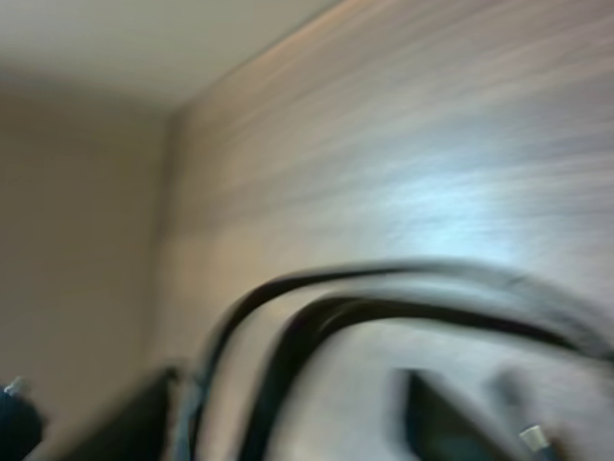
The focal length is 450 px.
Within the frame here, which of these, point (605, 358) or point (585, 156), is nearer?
point (605, 358)

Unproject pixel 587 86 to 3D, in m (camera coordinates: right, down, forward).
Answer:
(0.187, -0.096, 0.301)

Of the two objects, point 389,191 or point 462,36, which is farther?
point 389,191

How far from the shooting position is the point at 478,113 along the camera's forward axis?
36.6 cm

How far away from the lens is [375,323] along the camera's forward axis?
42.7 cm

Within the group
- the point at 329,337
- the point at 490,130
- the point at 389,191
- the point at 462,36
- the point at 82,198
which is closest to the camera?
the point at 490,130

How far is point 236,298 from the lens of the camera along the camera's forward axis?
649 millimetres

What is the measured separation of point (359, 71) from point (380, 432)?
0.37m

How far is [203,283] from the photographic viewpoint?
0.75 meters

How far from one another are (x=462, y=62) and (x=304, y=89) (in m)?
0.24

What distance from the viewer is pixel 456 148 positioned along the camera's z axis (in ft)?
1.24

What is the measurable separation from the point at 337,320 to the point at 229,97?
1.491 ft

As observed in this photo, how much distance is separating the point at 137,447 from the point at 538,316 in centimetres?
30.7

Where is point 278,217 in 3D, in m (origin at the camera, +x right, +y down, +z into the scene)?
(-0.038, -0.017, 0.586)

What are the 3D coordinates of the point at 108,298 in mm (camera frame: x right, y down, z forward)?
(-409, 140, 907)

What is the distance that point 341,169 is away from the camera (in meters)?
0.49

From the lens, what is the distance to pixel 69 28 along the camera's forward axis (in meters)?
0.65

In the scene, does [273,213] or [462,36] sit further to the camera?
[273,213]

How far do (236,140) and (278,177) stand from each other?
15.4 centimetres

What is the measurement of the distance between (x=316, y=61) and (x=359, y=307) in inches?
12.24

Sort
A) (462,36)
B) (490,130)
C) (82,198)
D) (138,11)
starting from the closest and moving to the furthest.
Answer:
1. (490,130)
2. (462,36)
3. (138,11)
4. (82,198)

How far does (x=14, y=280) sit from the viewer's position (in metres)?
0.81

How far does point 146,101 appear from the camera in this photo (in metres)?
0.94
